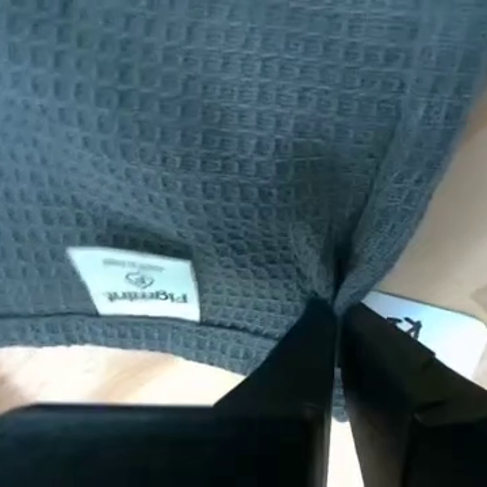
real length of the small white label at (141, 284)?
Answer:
3.1cm.
